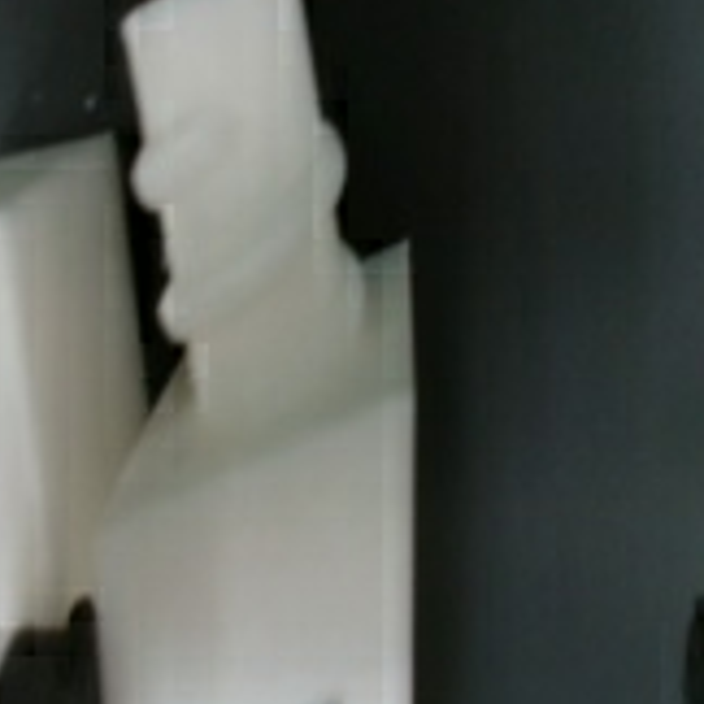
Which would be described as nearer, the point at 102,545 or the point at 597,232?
the point at 102,545

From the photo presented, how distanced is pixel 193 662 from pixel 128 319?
0.124 feet

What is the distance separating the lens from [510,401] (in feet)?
0.35

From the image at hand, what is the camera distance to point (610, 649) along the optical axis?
113 millimetres

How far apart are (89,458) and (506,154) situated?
6.2 centimetres

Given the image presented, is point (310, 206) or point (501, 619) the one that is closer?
point (310, 206)

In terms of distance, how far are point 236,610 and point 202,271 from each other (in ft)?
0.07

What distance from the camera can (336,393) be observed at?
7.6cm

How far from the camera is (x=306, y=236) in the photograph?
0.08 m

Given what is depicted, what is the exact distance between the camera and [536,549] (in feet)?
0.36

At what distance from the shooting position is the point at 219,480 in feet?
0.24

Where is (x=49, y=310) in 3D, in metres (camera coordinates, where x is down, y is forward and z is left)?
(-0.003, 0.081, 0.036)

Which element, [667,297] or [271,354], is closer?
[271,354]

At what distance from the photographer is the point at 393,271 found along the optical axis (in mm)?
98

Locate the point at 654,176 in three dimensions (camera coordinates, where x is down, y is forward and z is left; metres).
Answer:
(-0.014, 0.099, -0.044)

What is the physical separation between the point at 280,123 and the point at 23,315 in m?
0.03

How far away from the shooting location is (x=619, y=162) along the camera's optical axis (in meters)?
0.10

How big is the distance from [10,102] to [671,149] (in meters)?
0.10

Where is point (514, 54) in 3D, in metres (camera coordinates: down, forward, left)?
(-0.024, 0.097, -0.023)

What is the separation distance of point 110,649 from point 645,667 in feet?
0.27

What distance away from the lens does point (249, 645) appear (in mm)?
76
